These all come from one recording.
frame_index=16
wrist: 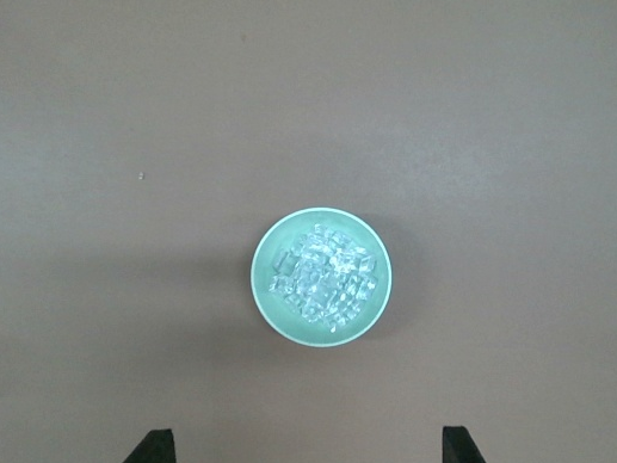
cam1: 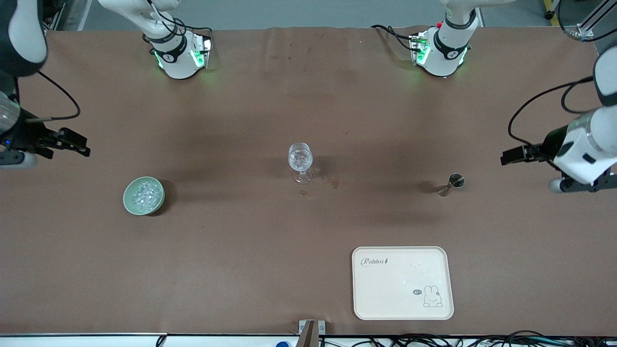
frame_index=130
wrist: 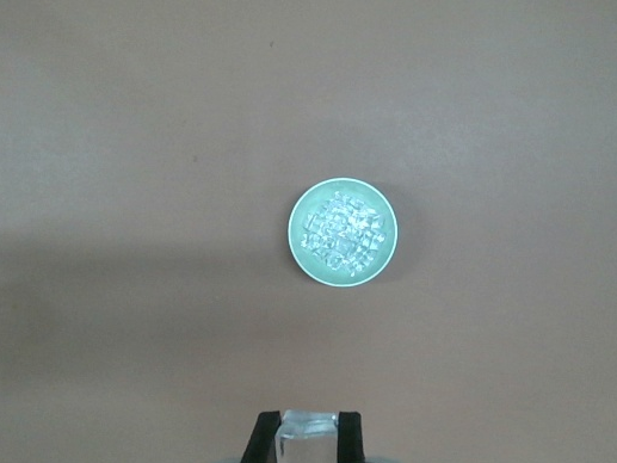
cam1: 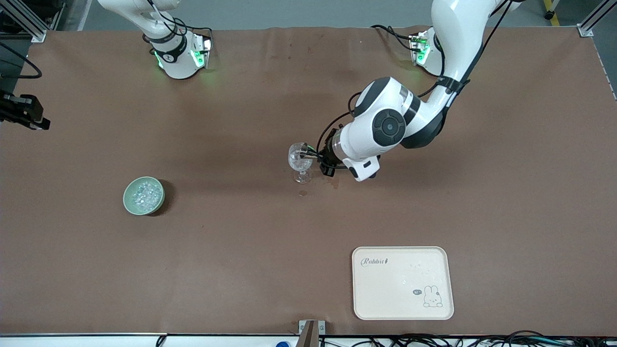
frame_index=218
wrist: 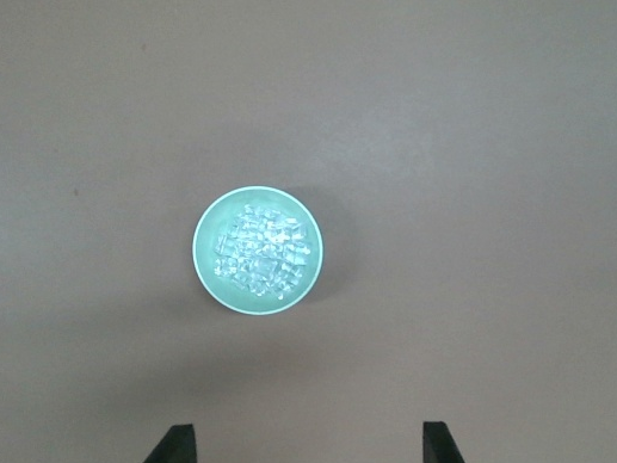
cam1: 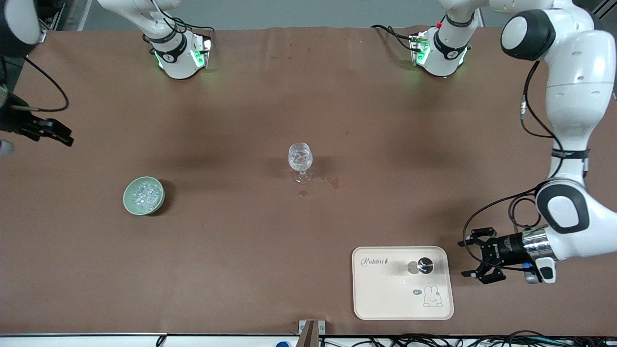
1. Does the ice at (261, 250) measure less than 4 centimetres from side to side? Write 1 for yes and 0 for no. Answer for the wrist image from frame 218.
0
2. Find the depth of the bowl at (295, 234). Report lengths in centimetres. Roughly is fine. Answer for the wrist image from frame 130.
Close to 59 centimetres.
